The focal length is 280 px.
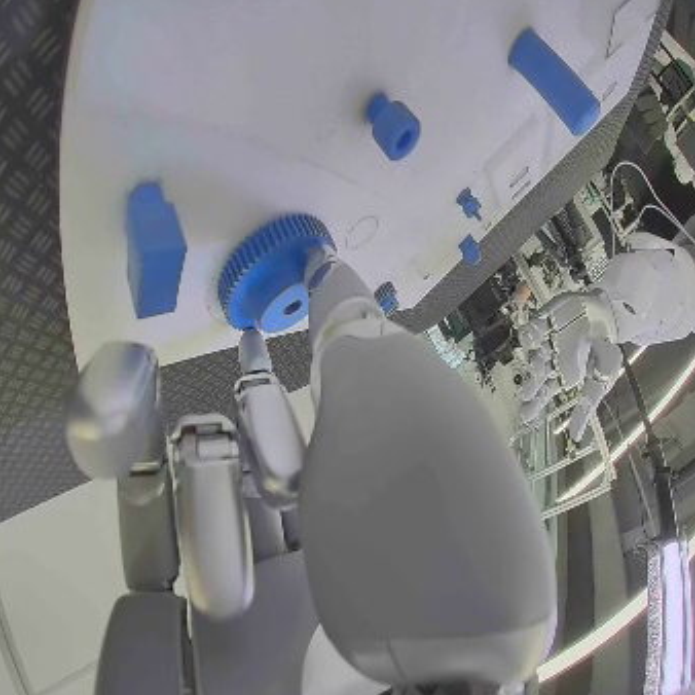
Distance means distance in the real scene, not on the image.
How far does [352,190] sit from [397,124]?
57 mm

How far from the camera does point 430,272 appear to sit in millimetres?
316

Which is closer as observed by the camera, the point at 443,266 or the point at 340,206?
the point at 340,206

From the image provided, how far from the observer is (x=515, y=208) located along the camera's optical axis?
316mm

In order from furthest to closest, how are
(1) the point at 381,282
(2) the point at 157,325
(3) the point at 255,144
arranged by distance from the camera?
(1) the point at 381,282 → (2) the point at 157,325 → (3) the point at 255,144

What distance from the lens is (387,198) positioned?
0.148 metres

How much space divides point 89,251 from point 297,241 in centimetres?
7.8

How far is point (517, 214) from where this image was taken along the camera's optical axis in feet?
1.149

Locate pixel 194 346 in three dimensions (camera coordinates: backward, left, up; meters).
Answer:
(-0.149, 0.089, 0.002)

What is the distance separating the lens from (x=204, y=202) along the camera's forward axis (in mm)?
83

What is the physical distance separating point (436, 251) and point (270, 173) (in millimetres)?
219

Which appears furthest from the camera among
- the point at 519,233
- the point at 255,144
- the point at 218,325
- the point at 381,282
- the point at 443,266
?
the point at 519,233

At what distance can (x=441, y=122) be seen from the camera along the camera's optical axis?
0.375 ft

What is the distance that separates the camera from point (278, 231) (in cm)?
11.0

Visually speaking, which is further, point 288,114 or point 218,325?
point 218,325

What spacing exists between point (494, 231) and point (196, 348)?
1.252ft

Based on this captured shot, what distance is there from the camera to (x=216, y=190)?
3.27 inches

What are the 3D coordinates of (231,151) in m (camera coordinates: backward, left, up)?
(-0.075, 0.035, 0.050)

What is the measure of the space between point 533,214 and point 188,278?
52.2cm

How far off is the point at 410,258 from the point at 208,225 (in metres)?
0.187

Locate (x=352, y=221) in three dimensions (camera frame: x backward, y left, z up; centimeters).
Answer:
(-14.7, -0.3, 5.5)

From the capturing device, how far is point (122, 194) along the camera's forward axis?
0.199 feet

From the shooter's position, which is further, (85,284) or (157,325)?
(157,325)
